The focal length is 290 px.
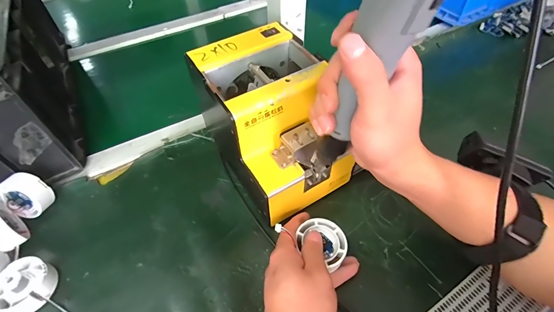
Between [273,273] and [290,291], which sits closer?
[290,291]

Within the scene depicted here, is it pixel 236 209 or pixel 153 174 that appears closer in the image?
pixel 236 209

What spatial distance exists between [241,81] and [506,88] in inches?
18.17

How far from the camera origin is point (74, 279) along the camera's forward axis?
1.070ft

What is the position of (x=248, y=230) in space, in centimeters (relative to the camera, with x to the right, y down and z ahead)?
(-3.5, 9.0, 34.8)

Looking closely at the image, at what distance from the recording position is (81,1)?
803 millimetres

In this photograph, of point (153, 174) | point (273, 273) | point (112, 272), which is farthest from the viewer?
point (153, 174)

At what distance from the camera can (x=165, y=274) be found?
1.052 feet

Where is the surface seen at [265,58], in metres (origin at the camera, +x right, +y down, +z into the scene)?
(-0.015, -0.118, 0.352)

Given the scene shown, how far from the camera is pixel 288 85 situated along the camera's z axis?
291 millimetres

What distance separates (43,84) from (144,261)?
0.31m

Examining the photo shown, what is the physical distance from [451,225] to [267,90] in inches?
8.06

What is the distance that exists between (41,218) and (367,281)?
0.41 m

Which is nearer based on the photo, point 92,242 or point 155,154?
point 92,242

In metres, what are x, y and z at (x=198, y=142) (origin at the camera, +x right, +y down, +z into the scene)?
(-0.119, -0.021, 0.438)

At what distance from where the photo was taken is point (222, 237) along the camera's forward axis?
0.34 meters

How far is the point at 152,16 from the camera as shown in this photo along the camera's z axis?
2.975ft

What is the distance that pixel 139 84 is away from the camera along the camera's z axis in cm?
120.7

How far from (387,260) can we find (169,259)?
24.7 centimetres

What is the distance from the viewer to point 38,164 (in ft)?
1.24

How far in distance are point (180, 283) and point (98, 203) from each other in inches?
6.66

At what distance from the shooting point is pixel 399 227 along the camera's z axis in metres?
0.34

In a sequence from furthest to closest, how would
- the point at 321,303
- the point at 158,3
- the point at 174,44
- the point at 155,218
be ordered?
the point at 174,44, the point at 158,3, the point at 155,218, the point at 321,303
